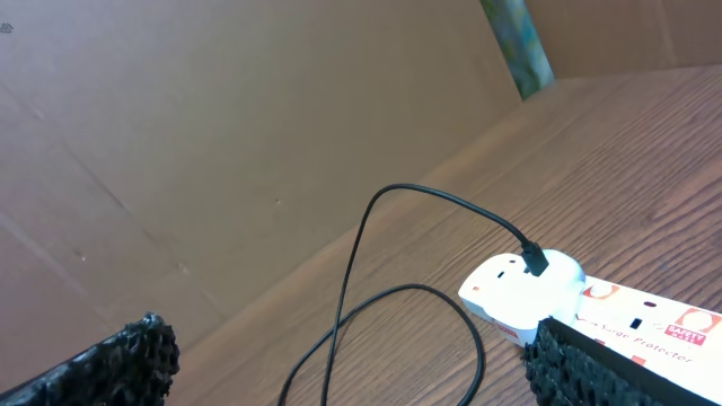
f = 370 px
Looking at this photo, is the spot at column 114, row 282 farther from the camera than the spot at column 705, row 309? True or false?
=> True
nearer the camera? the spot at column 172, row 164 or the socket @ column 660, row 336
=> The socket @ column 660, row 336
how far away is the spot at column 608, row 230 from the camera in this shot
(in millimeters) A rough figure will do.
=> About 334mm
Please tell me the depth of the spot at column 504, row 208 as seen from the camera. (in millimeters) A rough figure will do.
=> About 454mm
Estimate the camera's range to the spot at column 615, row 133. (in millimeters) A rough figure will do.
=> About 455mm
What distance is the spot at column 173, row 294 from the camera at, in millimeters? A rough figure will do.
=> About 616mm
